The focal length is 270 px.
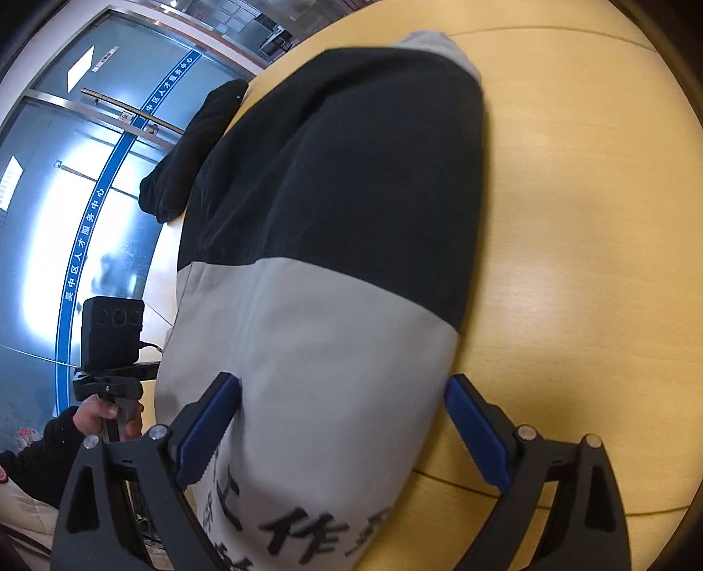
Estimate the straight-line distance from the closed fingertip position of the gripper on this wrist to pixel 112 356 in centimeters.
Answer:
22.7

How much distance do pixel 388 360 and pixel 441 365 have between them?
2.7 centimetres

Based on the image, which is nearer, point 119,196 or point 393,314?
point 393,314

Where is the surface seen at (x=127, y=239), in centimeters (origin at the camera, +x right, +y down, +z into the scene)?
(-127.1, -35.5, 120.9)

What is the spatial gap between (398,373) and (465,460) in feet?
0.210

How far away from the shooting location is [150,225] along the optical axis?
1.313 meters

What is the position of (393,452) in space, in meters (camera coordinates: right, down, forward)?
(0.024, 0.069, 0.106)

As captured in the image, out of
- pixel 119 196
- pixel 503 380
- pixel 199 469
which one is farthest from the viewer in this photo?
pixel 119 196

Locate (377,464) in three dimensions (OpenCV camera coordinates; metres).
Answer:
(0.016, 0.073, 0.103)

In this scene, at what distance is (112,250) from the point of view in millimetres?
1138

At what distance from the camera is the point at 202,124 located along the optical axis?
1.676 feet

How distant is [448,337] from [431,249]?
42 millimetres

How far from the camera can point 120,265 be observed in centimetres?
120.1

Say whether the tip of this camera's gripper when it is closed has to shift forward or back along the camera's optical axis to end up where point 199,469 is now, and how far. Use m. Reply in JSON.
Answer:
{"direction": "back", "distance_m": 0.062}

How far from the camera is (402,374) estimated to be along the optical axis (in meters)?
0.110

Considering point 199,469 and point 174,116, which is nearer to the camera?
point 199,469

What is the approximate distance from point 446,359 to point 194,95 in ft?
7.036

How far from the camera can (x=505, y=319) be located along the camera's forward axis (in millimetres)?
117

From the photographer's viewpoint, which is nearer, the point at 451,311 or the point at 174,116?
the point at 451,311

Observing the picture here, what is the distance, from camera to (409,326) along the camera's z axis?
0.113 m

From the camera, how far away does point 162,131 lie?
3.878 ft

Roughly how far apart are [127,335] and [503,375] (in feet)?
1.011

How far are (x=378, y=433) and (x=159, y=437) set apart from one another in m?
0.086

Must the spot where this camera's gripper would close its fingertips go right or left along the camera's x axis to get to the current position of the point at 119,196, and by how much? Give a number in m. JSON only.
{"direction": "left", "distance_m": 1.301}

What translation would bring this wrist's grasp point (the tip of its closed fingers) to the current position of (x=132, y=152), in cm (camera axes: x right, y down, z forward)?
(-127.1, -93.0, 95.8)

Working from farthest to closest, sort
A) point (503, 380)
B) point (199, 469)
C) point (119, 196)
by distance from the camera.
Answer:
1. point (119, 196)
2. point (503, 380)
3. point (199, 469)

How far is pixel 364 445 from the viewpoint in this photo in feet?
0.337
